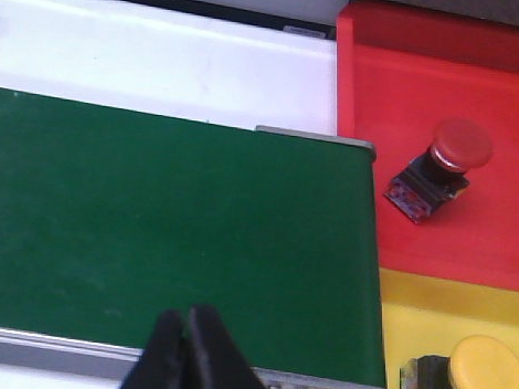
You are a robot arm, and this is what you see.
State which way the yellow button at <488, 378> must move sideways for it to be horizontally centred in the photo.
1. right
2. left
2

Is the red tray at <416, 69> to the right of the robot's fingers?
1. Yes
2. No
1

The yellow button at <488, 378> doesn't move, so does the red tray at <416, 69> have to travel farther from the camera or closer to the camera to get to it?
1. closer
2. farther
1

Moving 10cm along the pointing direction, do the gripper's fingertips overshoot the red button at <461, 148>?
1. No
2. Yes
1

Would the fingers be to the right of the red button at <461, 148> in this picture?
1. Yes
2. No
2

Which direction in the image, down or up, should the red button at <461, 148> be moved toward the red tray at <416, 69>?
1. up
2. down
1

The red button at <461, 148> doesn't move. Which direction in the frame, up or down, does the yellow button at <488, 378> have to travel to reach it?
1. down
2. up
2

